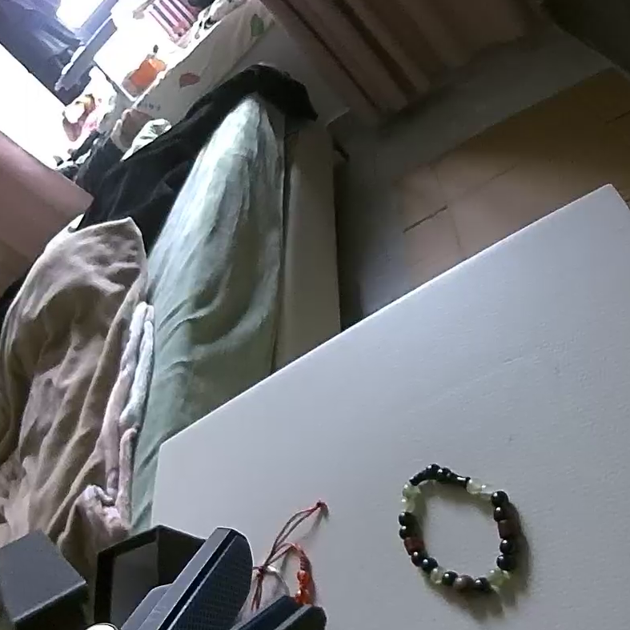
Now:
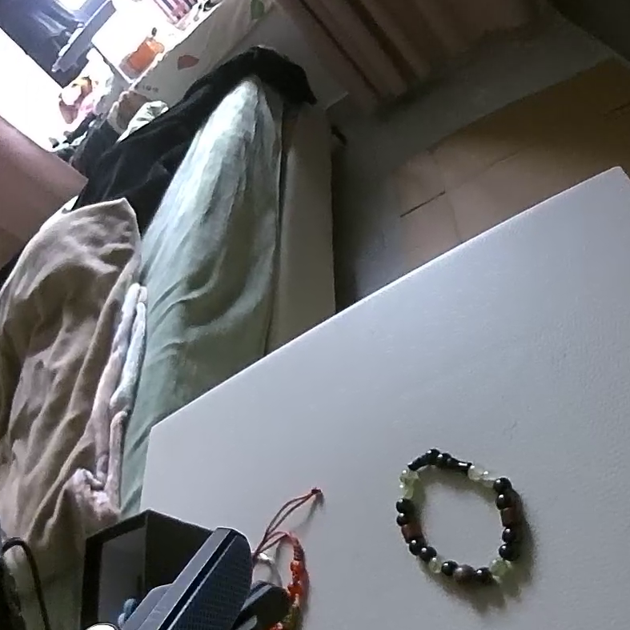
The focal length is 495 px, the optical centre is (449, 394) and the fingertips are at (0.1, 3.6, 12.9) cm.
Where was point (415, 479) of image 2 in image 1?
[416, 493]
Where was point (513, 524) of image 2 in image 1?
[510, 536]
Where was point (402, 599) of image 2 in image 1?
[404, 607]
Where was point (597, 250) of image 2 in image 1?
[590, 267]
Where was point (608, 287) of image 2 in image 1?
[601, 303]
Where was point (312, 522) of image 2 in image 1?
[317, 533]
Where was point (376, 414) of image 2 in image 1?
[379, 429]
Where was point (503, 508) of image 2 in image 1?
[501, 521]
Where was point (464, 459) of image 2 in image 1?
[463, 474]
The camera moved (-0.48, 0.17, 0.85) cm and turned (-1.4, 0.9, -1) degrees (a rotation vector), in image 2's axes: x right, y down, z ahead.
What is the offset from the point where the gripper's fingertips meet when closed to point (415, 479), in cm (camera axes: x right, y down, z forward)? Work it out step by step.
In image 1: (416, 493)
Lens distortion: small
With the camera's turn undone = (416, 493) rotated by (1.4, -0.9, 1) degrees = (407, 480)
Disparity in x = 407 - 415 = -8 px, too small to triangulate
Estimated depth ~ 23.4 cm
Right of the camera = (x - centre x) * depth / focal length = (415 - 449) * 23.4 / 495 = -1.6 cm
Down from the camera = (y - centre y) * depth / focal length = (479 - 394) * 23.4 / 495 = 4.0 cm
From the fingertips = (right, down, depth) - fingertips = (-1.6, 4.0, 23.4) - (0.1, 3.6, 12.9) = (-1.7, 0.4, 10.5) cm
Between the fingers? no
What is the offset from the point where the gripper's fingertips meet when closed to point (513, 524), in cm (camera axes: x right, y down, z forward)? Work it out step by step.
In image 1: (510, 536)
Lens distortion: small
With the camera's turn undone = (510, 536) rotated by (1.4, -0.9, 1) degrees = (499, 524)
Disparity in x = 499 - 513 = -14 px
Pixels from centre = 499 - 449 = 50 px
Depth = (focal length * move right - pixels from centre * move ahead) / disparity = (495 * (-0.48) - 50 * 0.85) / (-14) = (-237.6 - 42.5) / (-14) = -280.1 / (-14) = 20.0 cm
Right of the camera ~ 2.7 cm
Down from the camera ~ 5.5 cm
From the fingertips = (right, down, depth) - fingertips = (2.7, 5.5, 20.0) - (0.1, 3.6, 12.9) = (2.6, 1.9, 7.1) cm
Between the fingers? no
